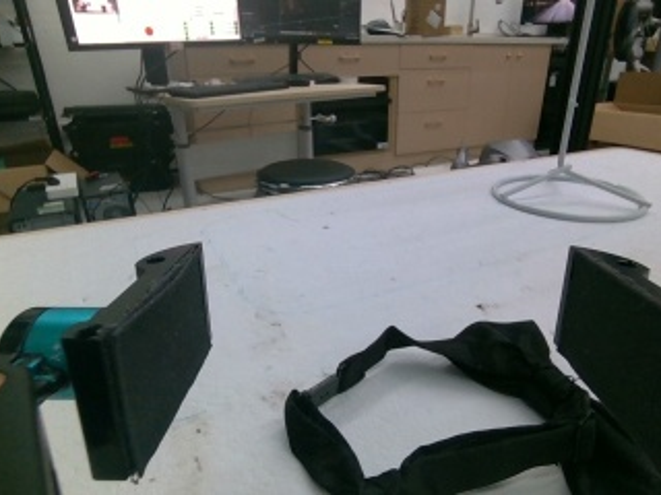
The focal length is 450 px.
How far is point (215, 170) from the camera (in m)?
1.846
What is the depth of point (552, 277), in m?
0.287
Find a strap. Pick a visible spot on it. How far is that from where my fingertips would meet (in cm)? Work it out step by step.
Where the fingertips would meet: pixel (377, 277), depth: about 11.4 cm
Strap: pixel (498, 351), depth: about 19.2 cm
Ahead = object depth - fingertip depth = 19.2 - 11.4 = 7.8 cm
Right of the fingertips: about 5.9 cm
Down from the fingertips: about 3.7 cm
Distance = sqrt(ahead^2 + right^2 + down^2) = sqrt(7.8^2 + 5.9^2 + 3.7^2) = 10.5 cm
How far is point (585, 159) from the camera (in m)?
0.585
